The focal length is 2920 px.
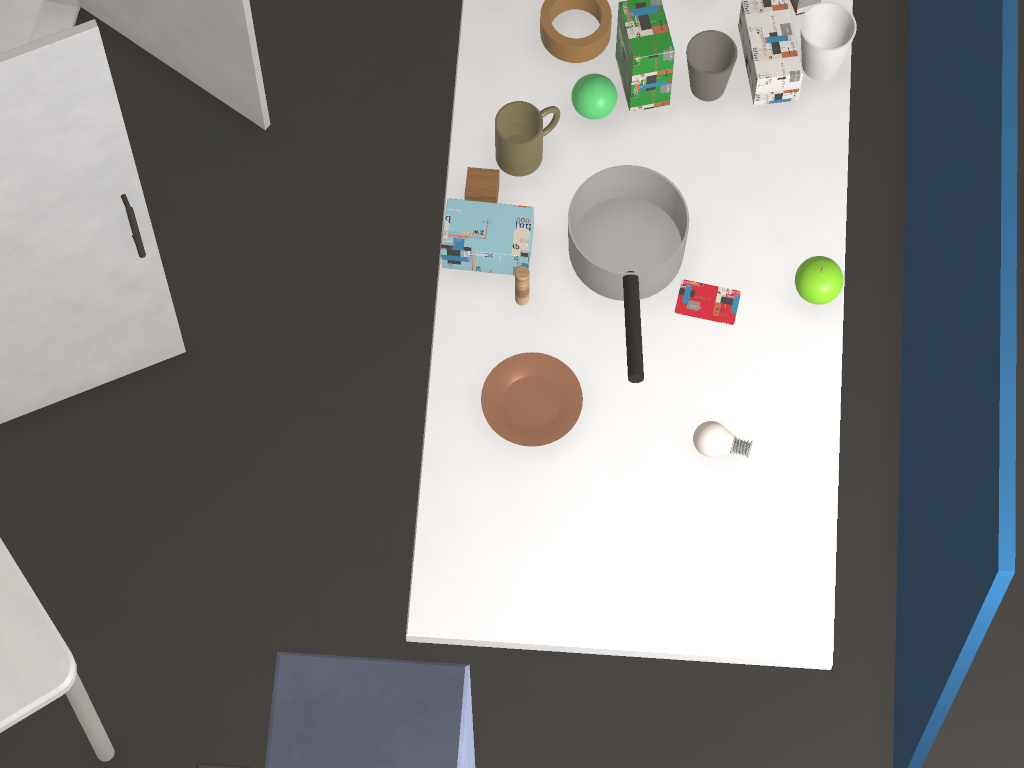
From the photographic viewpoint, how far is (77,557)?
466.6 cm

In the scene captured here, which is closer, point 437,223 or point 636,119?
point 636,119

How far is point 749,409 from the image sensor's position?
4.064 meters

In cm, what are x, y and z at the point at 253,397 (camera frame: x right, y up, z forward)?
(-42.3, -2.2, 477.2)

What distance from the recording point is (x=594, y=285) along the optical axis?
4.113 metres

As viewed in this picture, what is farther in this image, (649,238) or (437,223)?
(437,223)

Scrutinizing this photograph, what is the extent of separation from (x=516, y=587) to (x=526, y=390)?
11.36 inches

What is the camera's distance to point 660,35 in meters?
4.110

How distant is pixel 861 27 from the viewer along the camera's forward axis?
5034 millimetres

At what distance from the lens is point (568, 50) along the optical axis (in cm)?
424.3

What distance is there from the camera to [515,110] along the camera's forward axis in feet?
13.634

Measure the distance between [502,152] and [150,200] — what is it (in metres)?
0.962

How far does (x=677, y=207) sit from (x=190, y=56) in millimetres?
1139

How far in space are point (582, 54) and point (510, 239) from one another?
338mm

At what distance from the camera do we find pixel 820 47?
4279 millimetres

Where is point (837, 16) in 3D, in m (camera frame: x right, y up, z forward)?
(0.469, 0.530, 4.205)

